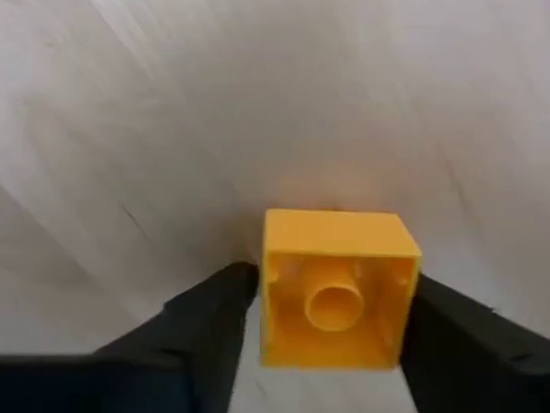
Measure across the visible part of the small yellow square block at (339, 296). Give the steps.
Physical size ~ 3.3 cm
Endpoints: (337, 367), (342, 212)
Size in the image = sqrt((342 - 337)**2 + (367 - 212)**2) = 155 px
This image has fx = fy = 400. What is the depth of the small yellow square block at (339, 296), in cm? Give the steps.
Depth = focal length * physical size / size in the image = 400 * 3.3 / 155 = 8.5 cm
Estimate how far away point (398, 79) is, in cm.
8.3
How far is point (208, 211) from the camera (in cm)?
9.3
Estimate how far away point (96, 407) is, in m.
0.04
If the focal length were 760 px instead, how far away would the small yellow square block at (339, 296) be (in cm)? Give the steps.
Depth = focal length * physical size / size in the image = 760 * 3.3 / 155 = 16.2 cm
